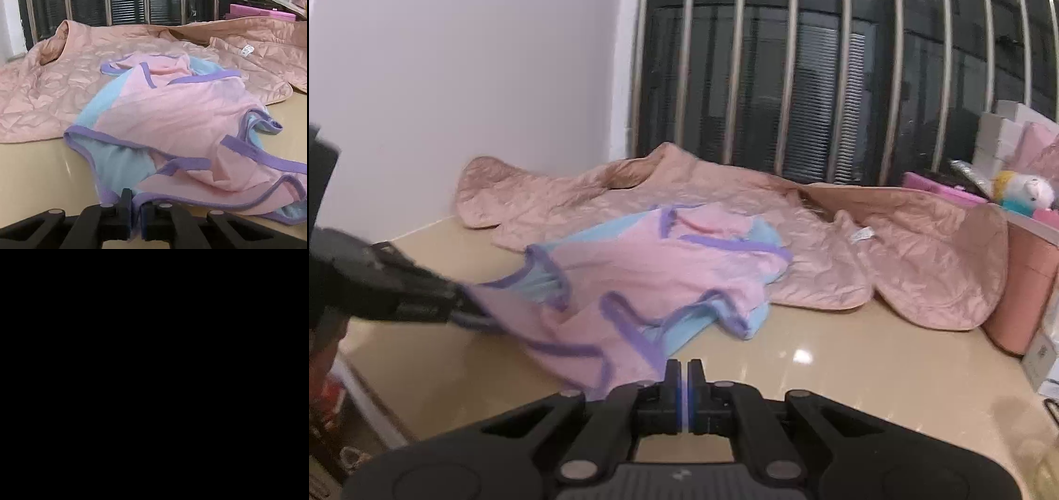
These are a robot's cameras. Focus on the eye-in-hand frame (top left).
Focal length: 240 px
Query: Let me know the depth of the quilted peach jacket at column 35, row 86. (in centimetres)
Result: 41.2
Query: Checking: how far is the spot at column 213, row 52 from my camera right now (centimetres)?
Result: 59.6
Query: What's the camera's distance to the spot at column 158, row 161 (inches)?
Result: 8.7
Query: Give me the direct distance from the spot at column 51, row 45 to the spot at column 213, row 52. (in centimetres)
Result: 44.6
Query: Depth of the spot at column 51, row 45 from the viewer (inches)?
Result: 23.7
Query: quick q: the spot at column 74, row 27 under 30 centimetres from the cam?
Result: No
